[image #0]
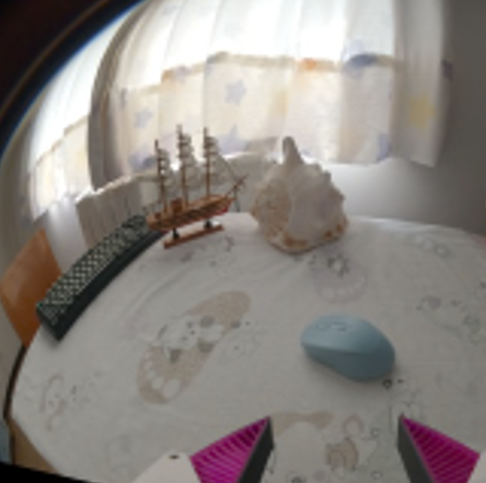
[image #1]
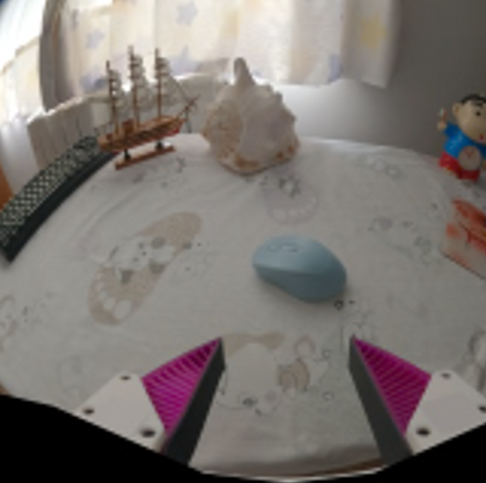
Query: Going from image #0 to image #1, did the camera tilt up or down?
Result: down
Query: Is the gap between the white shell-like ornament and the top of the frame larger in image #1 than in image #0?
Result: no
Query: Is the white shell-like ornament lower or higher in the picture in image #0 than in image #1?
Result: lower
